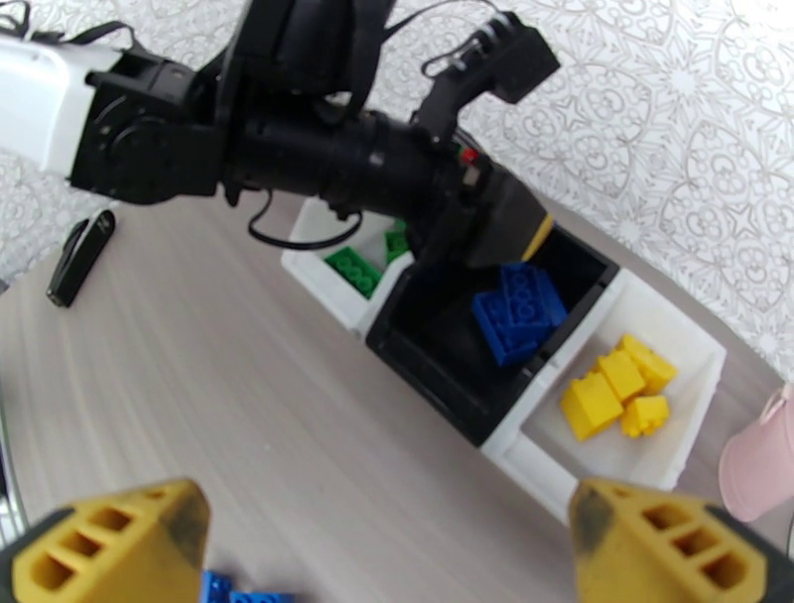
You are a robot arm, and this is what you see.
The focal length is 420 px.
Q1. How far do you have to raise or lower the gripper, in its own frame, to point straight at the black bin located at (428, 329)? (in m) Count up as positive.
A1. -0.100

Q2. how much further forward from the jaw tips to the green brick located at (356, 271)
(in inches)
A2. 11.5

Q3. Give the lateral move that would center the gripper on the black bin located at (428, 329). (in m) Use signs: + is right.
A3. 0.028

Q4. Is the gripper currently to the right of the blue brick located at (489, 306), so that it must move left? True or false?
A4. false

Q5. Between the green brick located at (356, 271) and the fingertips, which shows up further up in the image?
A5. the green brick located at (356, 271)

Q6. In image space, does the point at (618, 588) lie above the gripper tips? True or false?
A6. false

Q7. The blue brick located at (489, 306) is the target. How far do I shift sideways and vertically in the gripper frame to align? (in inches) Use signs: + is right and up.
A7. (3.2, -3.0)

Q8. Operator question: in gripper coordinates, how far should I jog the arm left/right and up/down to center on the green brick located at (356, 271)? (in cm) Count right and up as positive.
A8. (-3.5, -6.0)

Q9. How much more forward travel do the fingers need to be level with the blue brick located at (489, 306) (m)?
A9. 0.253

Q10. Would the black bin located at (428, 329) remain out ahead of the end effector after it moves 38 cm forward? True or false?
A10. false

